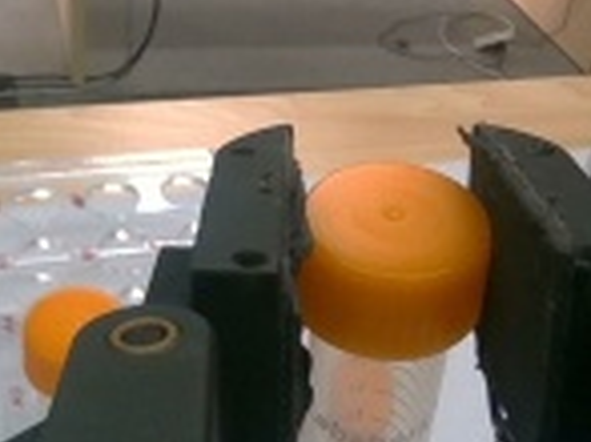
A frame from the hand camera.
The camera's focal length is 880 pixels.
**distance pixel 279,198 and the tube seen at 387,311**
About 1.7 cm, straight-line.

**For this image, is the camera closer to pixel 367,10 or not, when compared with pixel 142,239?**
Nope

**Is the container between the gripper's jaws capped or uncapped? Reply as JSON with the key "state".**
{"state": "capped"}

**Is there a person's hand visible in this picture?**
No

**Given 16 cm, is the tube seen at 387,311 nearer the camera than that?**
Yep

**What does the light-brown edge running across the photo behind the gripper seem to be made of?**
Wood, by the look of it

